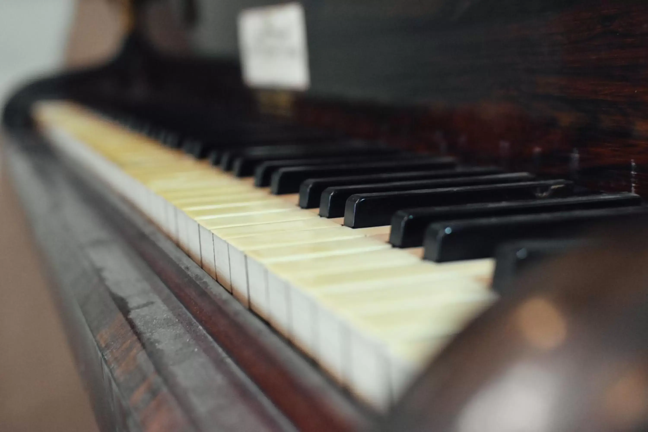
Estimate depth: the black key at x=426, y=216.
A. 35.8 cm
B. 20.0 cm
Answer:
A
